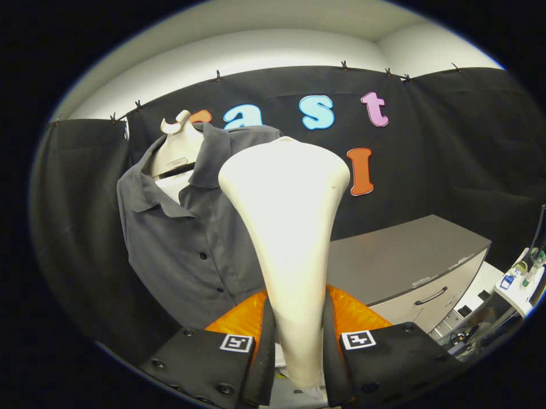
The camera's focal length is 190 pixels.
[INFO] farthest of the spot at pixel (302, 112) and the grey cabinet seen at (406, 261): the spot at pixel (302, 112)
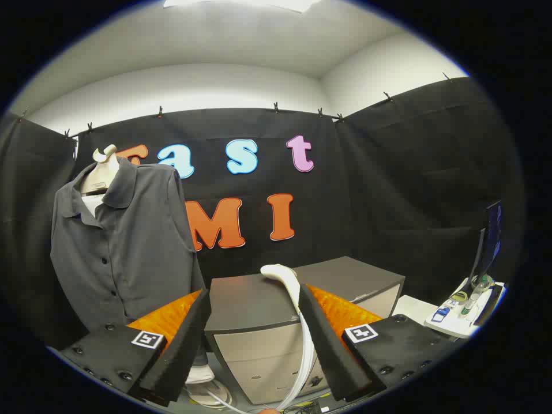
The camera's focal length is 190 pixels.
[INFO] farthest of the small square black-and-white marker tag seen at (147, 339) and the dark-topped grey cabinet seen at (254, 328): the dark-topped grey cabinet
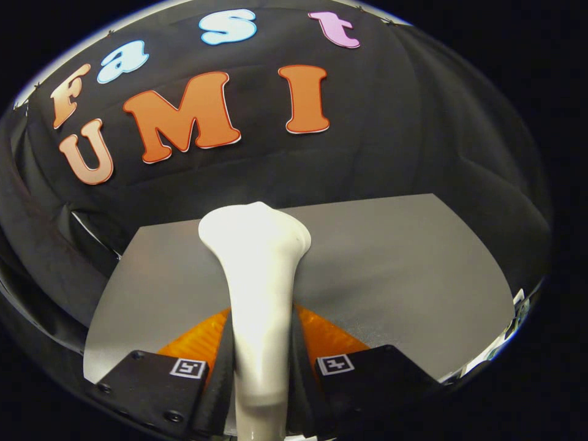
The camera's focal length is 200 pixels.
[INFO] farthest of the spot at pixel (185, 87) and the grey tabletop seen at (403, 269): the spot at pixel (185, 87)
